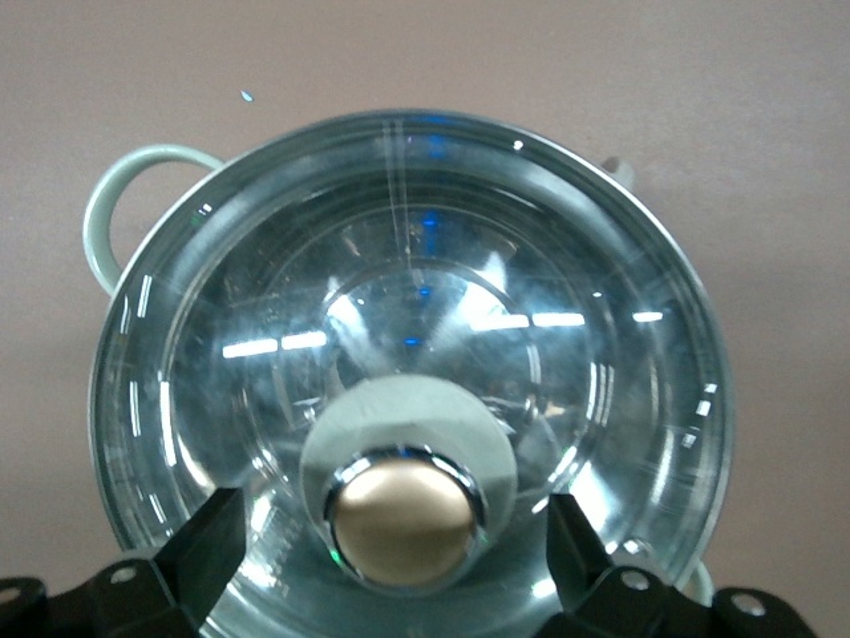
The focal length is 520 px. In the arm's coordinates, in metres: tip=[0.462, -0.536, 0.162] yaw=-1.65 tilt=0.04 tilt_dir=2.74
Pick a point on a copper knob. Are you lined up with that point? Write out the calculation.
Copper knob: pixel (401, 515)
Going straight down, the gripper lands at: (396, 519)
Gap right in the image ≈ 0.004 m
Gap up in the image ≈ 0.015 m
Image right, in the arm's axes = (cos(yaw), sin(yaw)) = (cos(-1.65), sin(-1.65)) = (-0.079, -0.997)
Image up, in the arm's axes = (-sin(yaw), cos(yaw)) = (0.997, -0.079)
Move = gap right · image right + gap up · image up = 0.004 · (-0.079, -0.997) + 0.015 · (0.997, -0.079) = (0.015, -0.005) m
Target = tip + move = (0.462, -0.536) + (0.015, -0.005) = (0.477, -0.541) m
Length of the move = √(0.015² + (-0.005)²) = 0.016 m
Lined up (within 0.02 m)? 0.016 < 0.02, so yes
